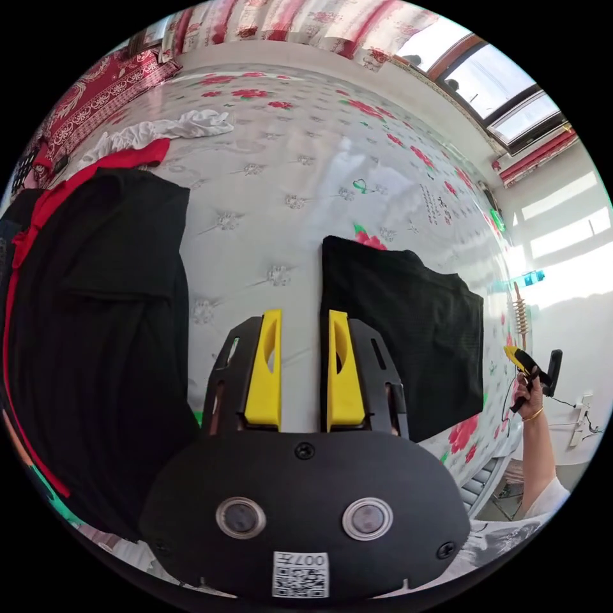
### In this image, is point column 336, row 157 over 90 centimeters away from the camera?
Nope

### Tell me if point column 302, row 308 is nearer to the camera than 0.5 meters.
Yep

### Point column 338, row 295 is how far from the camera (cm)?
29.3 centimeters

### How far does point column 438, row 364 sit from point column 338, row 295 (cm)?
29.3 centimeters

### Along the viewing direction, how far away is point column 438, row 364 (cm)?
33.9 centimeters

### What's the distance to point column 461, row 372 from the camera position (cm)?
36.9 centimeters

